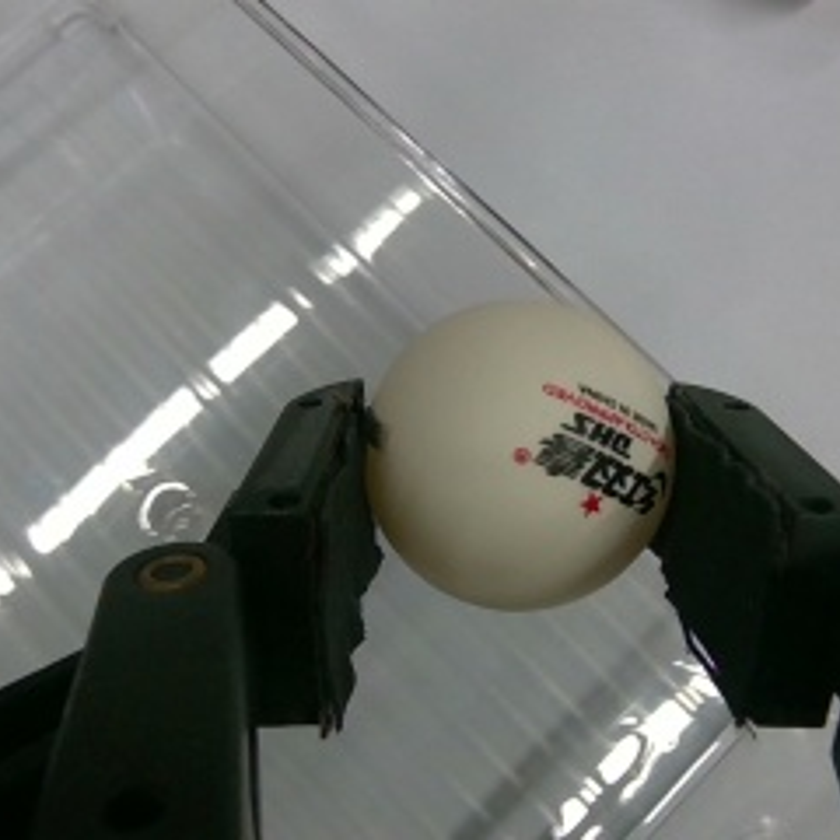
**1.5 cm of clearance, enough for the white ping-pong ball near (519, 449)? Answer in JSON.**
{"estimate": false}

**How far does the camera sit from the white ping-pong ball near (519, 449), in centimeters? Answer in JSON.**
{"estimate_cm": 8.6}

